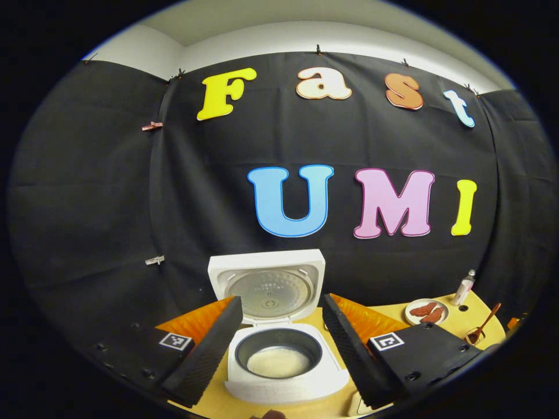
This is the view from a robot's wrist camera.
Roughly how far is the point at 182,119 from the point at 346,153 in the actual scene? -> 79.4 centimeters
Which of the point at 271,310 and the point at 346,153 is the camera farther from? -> the point at 346,153
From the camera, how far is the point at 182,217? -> 79.9 centimeters
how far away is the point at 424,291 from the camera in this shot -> 61.6 centimeters
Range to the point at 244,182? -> 76.5 centimeters
